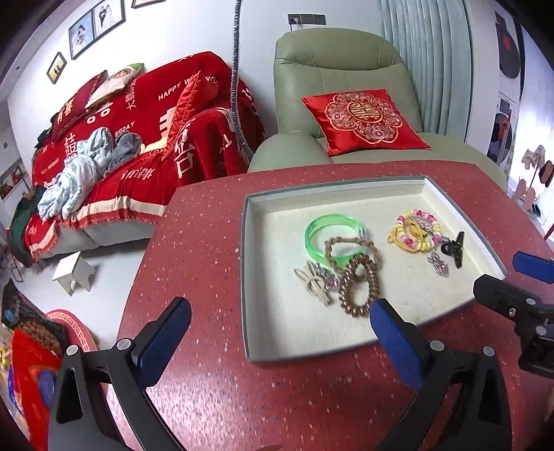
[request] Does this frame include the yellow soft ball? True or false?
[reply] False
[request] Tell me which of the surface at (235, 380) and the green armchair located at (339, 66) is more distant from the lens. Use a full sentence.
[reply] Given the surface at (235, 380) and the green armchair located at (339, 66), the farther one from the lens is the green armchair located at (339, 66).
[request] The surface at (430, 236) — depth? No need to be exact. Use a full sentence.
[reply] The surface at (430, 236) is at a depth of 0.22 m.
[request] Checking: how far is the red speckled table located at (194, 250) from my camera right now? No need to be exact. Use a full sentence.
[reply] The red speckled table located at (194, 250) lies at roughly 0.27 m from the camera.
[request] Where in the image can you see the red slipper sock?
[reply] The camera can't see the red slipper sock from here.
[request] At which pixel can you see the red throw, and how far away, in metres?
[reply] (153, 120), 1.03 m
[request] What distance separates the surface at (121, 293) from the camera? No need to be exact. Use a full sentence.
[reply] From where the picture was taken, the surface at (121, 293) is about 0.89 m away.
